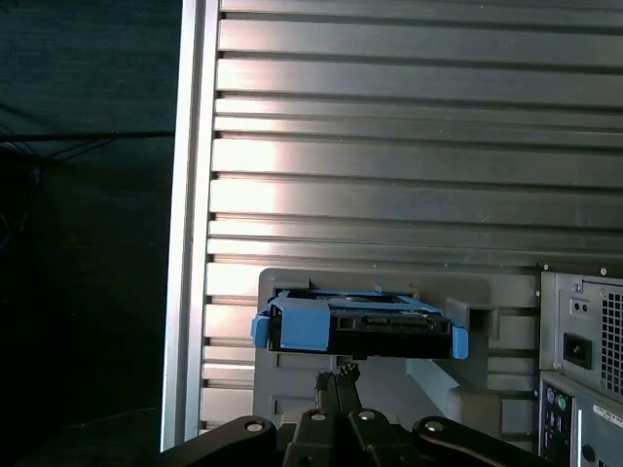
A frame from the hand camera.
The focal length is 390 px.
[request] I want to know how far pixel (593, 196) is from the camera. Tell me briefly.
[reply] The estimated depth of pixel (593, 196) from the camera is 0.366 metres.
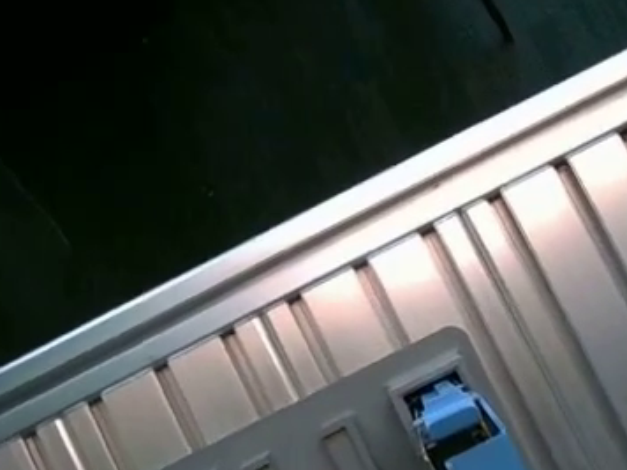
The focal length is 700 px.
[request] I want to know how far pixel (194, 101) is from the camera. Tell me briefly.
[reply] The estimated depth of pixel (194, 101) from the camera is 1.231 metres.
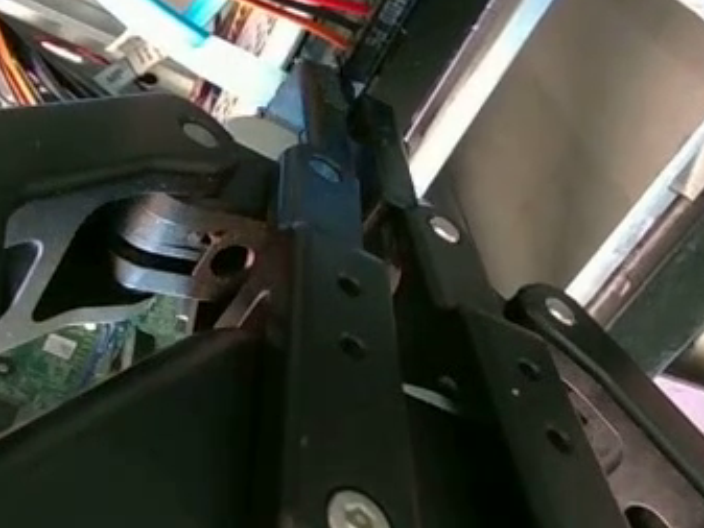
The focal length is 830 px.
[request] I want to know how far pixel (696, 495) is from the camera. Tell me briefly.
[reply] The estimated depth of pixel (696, 495) from the camera is 0.100 metres.
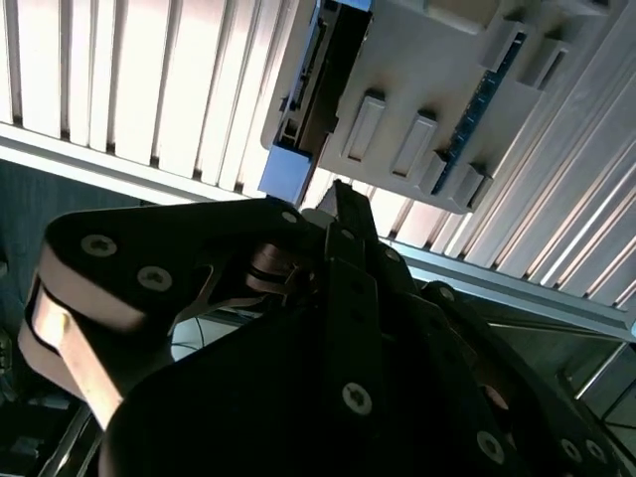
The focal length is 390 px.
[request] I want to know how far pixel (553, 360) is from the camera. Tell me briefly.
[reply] The estimated depth of pixel (553, 360) from the camera is 1.566 metres.
